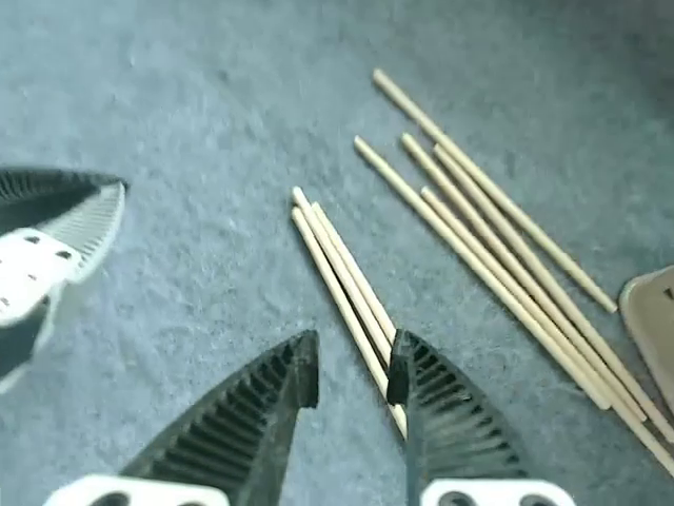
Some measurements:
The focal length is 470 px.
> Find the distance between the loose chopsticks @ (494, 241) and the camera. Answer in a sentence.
It's about 0.254 meters away.
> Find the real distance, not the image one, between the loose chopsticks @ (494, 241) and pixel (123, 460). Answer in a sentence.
It's about 0.207 meters.
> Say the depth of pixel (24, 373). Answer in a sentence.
The depth is 0.223 meters.
